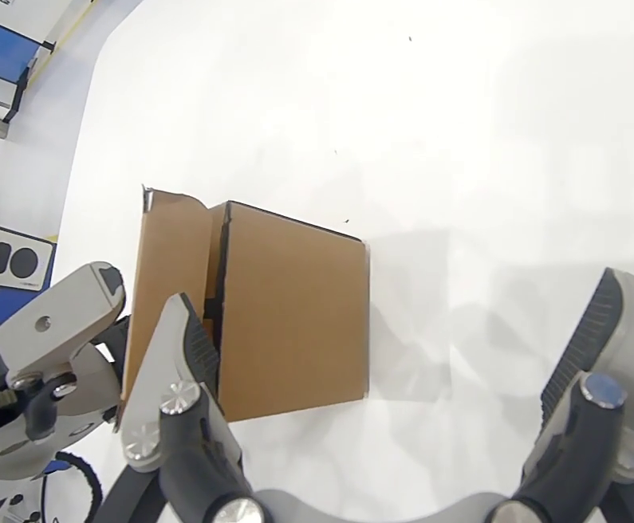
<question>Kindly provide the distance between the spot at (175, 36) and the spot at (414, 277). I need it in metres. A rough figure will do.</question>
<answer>0.43 m</answer>
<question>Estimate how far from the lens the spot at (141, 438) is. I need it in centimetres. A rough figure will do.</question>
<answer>8 cm</answer>
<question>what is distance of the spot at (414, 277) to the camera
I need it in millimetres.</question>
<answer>185 mm</answer>
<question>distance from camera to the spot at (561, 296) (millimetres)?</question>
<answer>138 mm</answer>
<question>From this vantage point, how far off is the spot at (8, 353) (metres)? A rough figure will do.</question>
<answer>0.14 m</answer>
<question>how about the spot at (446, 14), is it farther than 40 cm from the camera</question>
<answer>No</answer>
